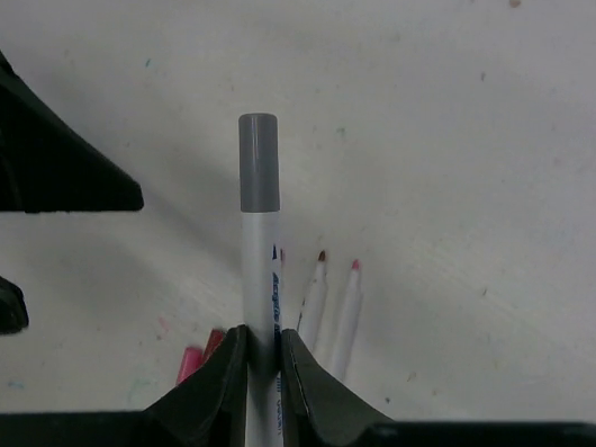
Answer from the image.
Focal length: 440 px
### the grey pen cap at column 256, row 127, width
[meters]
0.012 m

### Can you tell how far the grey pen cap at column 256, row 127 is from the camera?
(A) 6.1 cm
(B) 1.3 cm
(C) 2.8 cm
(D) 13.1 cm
(D) 13.1 cm

